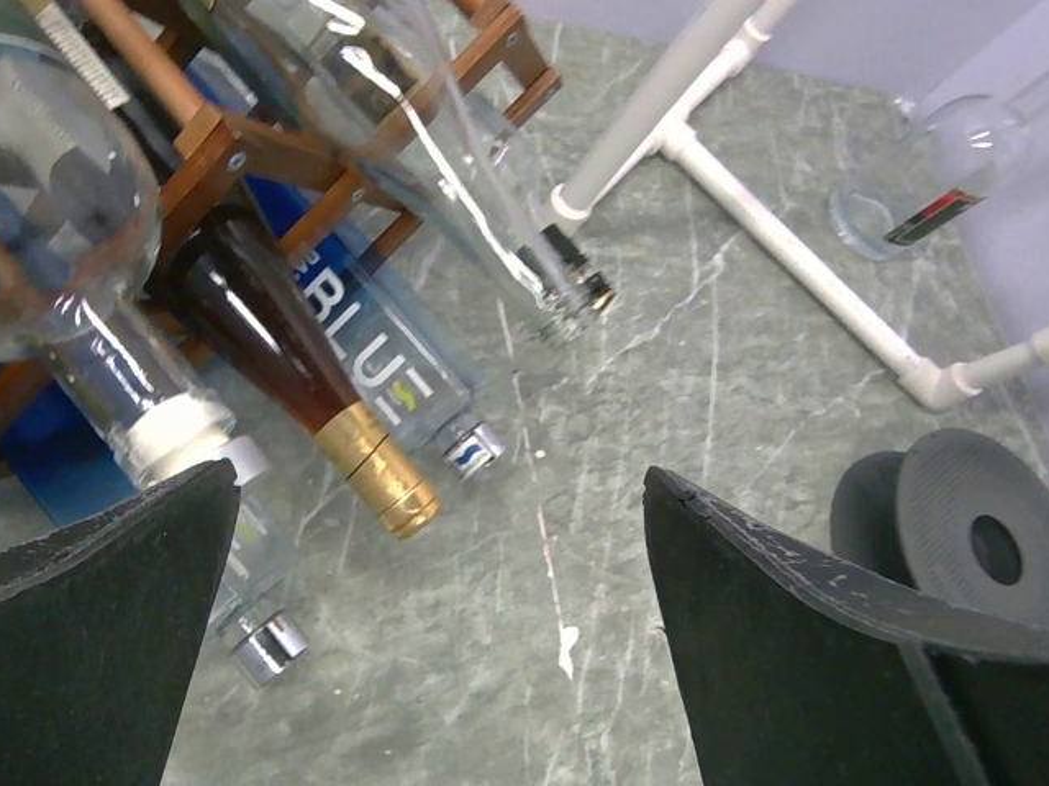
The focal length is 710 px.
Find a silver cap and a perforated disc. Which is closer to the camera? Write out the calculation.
Silver cap: at (272, 645), depth ≈ 32.5 cm
Perforated disc: at (992, 547), depth ≈ 54.9 cm
Depths: 32.5 < 54.9
Answer: silver cap
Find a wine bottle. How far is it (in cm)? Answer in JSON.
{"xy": [225, 287], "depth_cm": 31.0}
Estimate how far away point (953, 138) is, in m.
0.625
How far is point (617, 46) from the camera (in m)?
0.722
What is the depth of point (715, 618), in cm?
10.6
